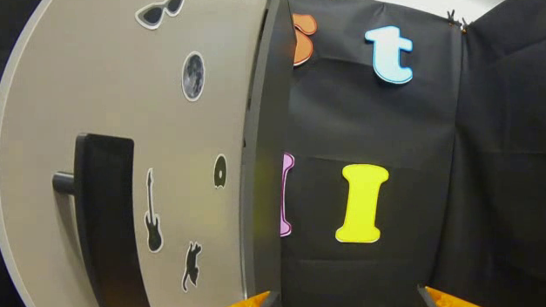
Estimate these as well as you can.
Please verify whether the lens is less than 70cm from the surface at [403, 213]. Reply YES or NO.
NO
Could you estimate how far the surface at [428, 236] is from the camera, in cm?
91.3cm
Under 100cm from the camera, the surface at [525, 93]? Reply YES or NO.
YES
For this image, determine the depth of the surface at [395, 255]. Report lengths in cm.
91.5cm
